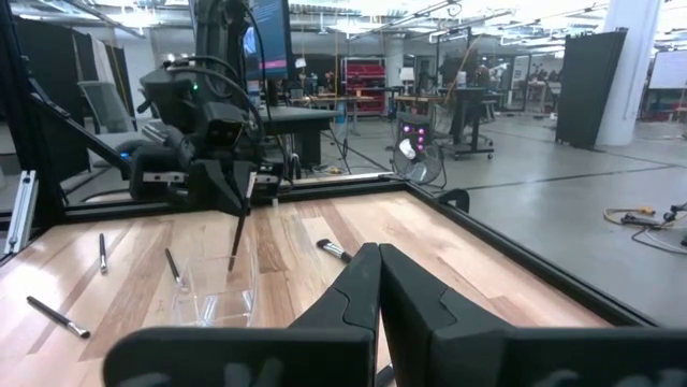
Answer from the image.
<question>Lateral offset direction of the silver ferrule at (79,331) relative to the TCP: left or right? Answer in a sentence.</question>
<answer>Relative to the end effector, the silver ferrule at (79,331) falls on the left.</answer>
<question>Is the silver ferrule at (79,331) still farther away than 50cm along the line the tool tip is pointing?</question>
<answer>No</answer>
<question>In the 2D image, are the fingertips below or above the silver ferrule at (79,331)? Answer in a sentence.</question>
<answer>In the 2D image, the fingertips are above the silver ferrule at (79,331).</answer>
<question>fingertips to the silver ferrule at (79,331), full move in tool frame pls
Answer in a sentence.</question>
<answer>The hand-frame displacement from the fingertips to the silver ferrule at (79,331) is 28.5cm left, 20.1cm down and 18.8cm forward.</answer>
